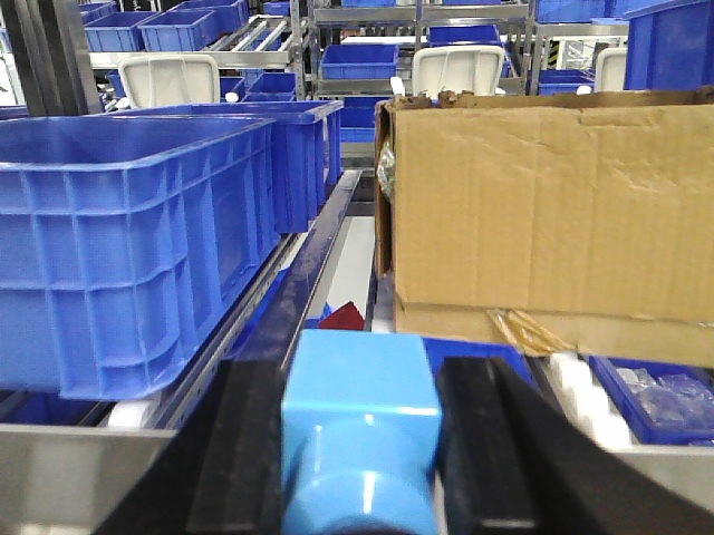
Q1. If I'm looking through this camera, how far away is the spot at 609,110, in mm?
A1. 388

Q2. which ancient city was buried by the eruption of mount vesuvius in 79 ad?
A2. pompeii

Q3. Depth comparison between the cardboard box at 547,213 and the light blue block at 359,407: which is farther?
A3. cardboard box

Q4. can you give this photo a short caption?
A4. a gripper holds a small object in front of containers on a roller conveyor.

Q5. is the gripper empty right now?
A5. no, there's something held between its fingers.

Q6. Work out whether the spot at 488,294 or the spot at 550,515 is the more distant one.
A6. spot at 488,294

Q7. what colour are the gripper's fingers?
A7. black

Q8. What's the distance from my viewpoint to the spot at 118,152, in mm?
A8. 751

